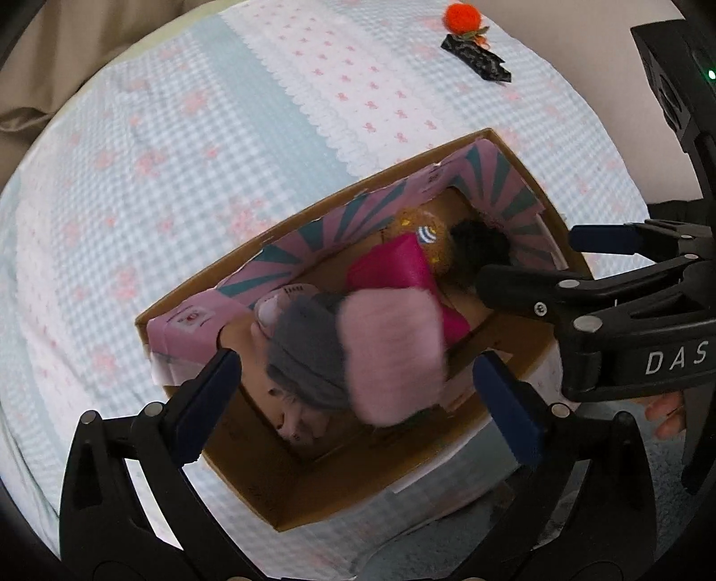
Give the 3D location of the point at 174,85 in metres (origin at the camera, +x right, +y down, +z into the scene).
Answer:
(-0.292, -0.314, 0.278)

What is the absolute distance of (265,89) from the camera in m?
0.30

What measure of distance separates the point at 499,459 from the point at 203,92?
653 millimetres

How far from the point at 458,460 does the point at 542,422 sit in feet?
0.91

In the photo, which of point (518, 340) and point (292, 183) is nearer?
point (518, 340)

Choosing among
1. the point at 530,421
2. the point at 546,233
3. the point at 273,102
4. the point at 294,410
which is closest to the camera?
the point at 530,421

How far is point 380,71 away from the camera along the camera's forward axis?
0.32 meters

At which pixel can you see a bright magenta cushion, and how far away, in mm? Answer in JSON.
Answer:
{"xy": [394, 267], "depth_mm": 218}

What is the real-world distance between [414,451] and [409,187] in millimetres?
202

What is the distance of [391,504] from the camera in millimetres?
253

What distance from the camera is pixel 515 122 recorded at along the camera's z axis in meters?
0.34

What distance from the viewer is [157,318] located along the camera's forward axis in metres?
0.15

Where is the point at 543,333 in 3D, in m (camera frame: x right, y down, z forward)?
(0.155, 0.043, 0.189)

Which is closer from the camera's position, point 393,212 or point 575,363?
point 575,363

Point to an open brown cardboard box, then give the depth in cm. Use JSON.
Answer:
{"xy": [286, 491], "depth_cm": 17.1}

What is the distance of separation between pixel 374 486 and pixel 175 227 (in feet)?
1.05

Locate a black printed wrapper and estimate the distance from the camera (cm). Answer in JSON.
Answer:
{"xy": [476, 64], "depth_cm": 33.1}

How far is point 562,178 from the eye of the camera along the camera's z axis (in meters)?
0.34

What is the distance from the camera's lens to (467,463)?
10.46 inches

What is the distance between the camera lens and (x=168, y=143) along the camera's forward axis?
271 millimetres
